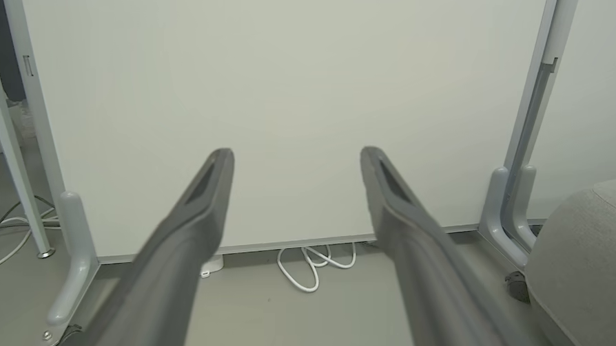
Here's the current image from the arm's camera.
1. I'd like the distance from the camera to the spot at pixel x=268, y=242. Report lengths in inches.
31.7 in
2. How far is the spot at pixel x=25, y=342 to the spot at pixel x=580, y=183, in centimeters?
131.0 cm
